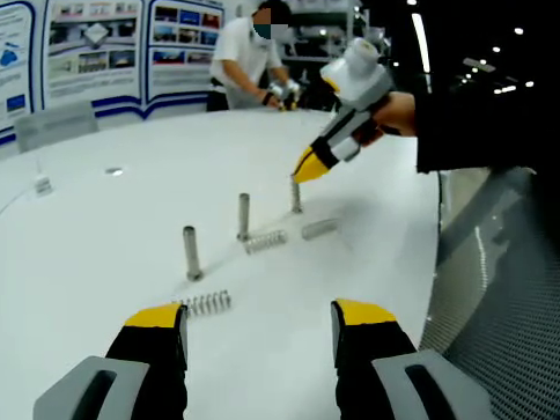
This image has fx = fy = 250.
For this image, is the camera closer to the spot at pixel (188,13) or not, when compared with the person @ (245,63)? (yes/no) No
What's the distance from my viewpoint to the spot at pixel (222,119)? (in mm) 1062
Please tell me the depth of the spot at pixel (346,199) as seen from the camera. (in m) 0.421
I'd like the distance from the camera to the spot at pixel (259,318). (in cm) 19.9
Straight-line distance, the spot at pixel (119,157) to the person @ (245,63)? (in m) 1.074
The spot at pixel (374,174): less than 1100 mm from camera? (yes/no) Yes
